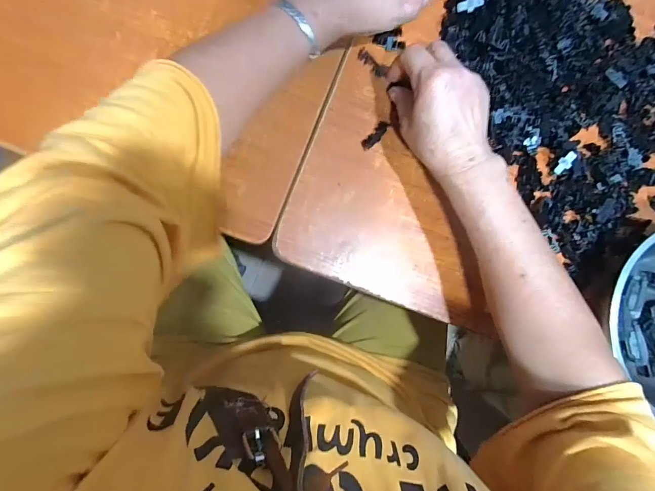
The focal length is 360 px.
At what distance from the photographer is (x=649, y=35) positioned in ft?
1.405

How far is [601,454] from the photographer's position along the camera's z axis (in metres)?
0.233

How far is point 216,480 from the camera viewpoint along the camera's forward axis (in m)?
0.200

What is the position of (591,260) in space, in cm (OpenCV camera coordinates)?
(29.5, 1.7, 40.3)

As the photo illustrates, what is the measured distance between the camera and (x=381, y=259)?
0.380 meters

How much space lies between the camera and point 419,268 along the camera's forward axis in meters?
0.385

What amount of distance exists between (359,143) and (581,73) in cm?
27.0

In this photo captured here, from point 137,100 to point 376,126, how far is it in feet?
0.761

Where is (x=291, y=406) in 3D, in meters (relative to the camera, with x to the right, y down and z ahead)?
(-0.027, 0.123, 0.275)

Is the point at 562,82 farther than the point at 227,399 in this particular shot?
Yes

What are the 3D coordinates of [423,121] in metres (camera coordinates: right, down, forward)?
(0.084, -0.109, 0.316)

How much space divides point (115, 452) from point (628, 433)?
0.984 feet

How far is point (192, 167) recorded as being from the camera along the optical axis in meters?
0.248

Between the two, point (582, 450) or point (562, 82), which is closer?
point (582, 450)

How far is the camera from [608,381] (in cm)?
27.0

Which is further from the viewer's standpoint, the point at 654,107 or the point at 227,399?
the point at 654,107

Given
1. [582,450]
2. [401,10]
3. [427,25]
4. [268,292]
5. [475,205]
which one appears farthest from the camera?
[268,292]

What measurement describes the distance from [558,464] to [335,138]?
327 mm

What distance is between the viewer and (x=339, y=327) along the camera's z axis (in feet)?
1.680

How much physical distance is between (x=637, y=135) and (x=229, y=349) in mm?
532

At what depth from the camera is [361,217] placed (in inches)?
14.87

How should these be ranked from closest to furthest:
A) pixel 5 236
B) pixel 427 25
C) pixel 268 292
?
pixel 5 236 < pixel 427 25 < pixel 268 292

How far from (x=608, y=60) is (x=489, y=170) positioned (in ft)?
0.846
